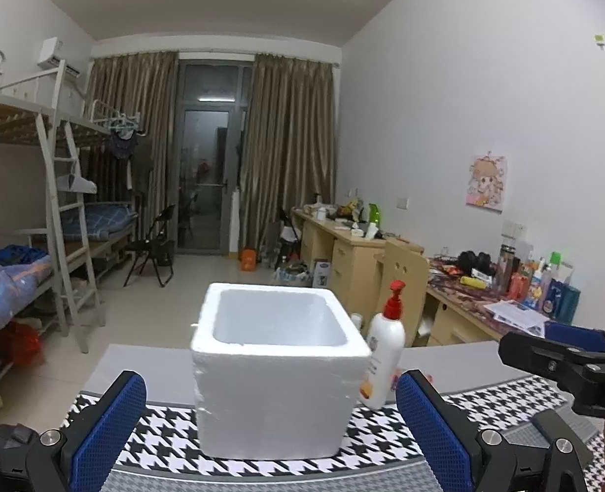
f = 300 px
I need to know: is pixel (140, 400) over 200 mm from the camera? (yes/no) no
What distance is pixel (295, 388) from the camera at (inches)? Pixel (295, 388) sits about 10.6 in away.
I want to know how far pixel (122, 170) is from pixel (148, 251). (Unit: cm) Somewhere around 128.6 cm.
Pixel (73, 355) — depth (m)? It's about 1.380 m away.
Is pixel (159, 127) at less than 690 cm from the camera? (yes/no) yes
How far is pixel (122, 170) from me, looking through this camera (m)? Maybe 3.221 m.
